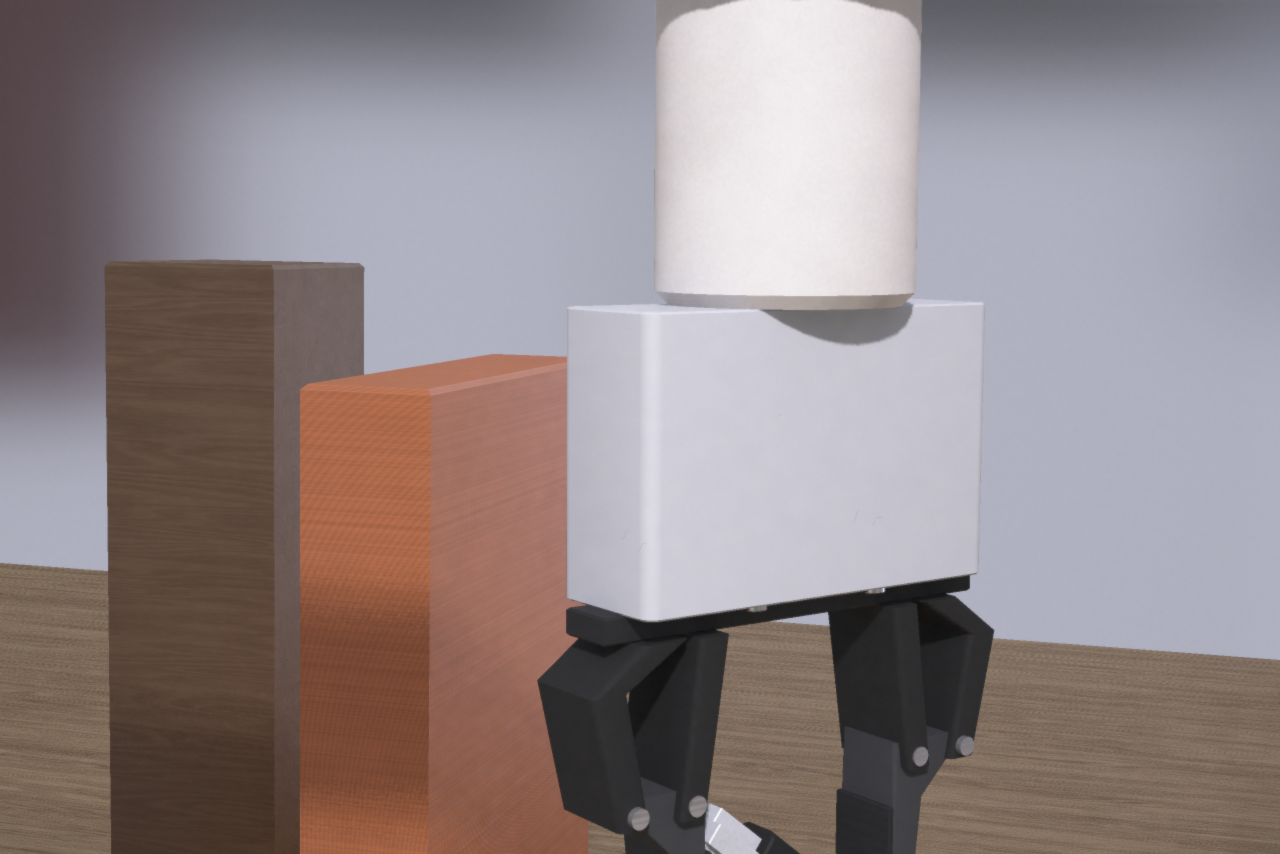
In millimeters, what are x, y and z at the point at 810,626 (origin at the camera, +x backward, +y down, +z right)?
(-4613, 492, 420)

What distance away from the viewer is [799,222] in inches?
15.00

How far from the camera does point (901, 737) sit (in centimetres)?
43.0

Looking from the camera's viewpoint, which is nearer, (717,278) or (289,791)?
(717,278)

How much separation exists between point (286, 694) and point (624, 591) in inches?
58.30

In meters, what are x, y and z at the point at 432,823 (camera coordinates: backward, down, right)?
(-1.313, 0.278, -0.146)

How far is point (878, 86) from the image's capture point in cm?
38.4

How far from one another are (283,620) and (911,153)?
4.839ft

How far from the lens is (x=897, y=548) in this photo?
41.6 centimetres

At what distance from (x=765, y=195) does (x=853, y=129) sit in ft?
0.074

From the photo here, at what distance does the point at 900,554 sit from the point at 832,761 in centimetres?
308.3

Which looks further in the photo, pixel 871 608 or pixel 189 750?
pixel 189 750

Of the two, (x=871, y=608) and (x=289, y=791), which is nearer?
(x=871, y=608)

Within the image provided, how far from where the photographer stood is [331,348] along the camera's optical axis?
6.129 ft

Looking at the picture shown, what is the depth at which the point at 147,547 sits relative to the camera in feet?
5.924

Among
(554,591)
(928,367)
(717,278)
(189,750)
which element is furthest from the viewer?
(189,750)

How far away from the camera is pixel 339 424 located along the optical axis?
1.295 m

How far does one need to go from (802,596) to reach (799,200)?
8.5 cm

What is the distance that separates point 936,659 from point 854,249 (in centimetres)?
11.5

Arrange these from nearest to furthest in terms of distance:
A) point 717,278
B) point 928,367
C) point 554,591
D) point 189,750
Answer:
point 717,278 → point 928,367 → point 554,591 → point 189,750

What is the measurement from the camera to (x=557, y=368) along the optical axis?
5.037 feet

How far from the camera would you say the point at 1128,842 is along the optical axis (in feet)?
9.838

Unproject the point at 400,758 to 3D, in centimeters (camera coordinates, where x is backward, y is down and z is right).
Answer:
(-130.6, 23.1, -16.7)
